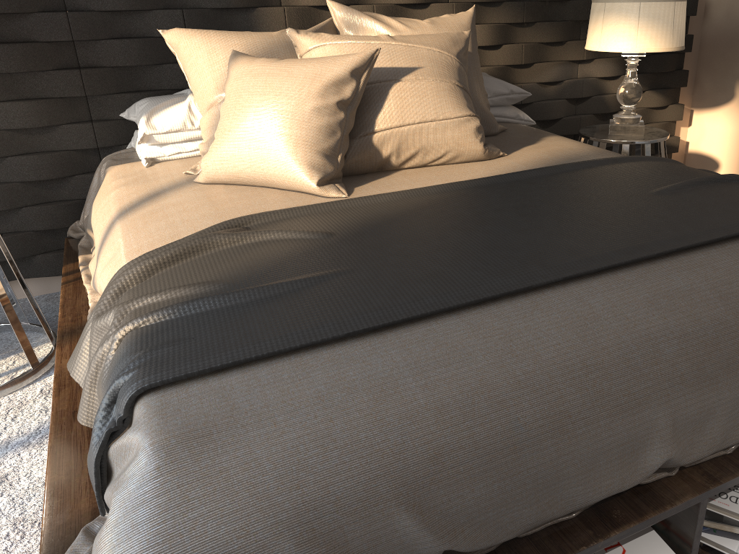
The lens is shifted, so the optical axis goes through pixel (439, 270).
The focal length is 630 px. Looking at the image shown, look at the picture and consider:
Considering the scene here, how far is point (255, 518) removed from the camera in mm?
856

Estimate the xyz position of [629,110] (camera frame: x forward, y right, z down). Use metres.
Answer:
(3.16, 0.95, -0.80)

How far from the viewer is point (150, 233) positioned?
1.63 m

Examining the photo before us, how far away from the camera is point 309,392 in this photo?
3.23 feet

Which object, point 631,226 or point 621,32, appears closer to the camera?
point 631,226

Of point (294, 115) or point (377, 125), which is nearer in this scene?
point (294, 115)

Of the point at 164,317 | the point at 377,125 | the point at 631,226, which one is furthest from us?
the point at 377,125

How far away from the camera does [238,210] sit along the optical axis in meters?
1.69

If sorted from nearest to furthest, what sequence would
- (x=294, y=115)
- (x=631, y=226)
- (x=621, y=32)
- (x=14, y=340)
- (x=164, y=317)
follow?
(x=164, y=317) < (x=631, y=226) < (x=294, y=115) < (x=14, y=340) < (x=621, y=32)

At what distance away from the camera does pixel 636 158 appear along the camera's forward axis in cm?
203

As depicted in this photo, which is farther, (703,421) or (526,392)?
(703,421)

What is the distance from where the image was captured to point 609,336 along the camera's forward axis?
1.15 meters

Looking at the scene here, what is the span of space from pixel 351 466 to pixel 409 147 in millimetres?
1246

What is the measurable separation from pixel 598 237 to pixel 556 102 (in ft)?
7.20

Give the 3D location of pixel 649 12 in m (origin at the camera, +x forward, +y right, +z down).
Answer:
(2.81, 0.93, -1.14)

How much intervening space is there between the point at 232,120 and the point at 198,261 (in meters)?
0.61

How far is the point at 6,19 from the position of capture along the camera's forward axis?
2262mm

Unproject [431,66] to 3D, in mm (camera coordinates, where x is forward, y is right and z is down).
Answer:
(2024, -25, -653)

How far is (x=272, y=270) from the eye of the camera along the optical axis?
1280mm

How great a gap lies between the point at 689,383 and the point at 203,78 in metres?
1.74

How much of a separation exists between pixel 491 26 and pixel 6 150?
7.01 feet

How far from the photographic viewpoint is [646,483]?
47.8 inches

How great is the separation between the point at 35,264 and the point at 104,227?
0.94m
